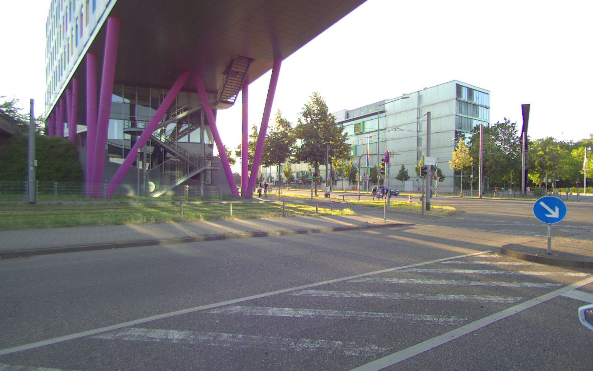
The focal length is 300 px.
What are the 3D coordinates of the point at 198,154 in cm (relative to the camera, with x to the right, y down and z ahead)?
(-1065, -339, 3228)

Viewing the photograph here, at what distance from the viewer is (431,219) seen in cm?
1556

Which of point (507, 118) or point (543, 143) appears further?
point (507, 118)

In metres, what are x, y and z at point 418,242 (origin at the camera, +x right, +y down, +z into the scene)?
(3.42, 1.49, 8.65)

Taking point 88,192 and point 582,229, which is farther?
point 88,192

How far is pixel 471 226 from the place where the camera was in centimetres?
1270

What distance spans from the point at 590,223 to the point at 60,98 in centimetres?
5237

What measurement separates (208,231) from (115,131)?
34.3 meters

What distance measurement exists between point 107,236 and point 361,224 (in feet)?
29.5

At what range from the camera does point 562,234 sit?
9.95 m

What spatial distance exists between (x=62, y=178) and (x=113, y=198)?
33.2ft

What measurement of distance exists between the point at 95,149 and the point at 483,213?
2733 cm

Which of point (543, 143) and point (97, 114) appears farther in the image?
point (543, 143)

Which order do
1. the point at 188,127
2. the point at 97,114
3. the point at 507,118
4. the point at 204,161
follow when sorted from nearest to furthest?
1. the point at 97,114
2. the point at 204,161
3. the point at 188,127
4. the point at 507,118

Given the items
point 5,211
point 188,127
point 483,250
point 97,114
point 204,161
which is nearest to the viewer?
point 483,250

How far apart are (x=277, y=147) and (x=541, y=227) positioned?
38.9 meters

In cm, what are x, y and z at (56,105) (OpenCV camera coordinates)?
(-3413, -1112, 4293)

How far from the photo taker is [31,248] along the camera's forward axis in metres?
7.00

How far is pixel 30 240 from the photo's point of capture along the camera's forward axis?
7.72 m

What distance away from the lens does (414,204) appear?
23265 mm

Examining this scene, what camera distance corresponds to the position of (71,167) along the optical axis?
29.6 meters

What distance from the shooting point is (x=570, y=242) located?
7.97 m

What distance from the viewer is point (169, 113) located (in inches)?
1212
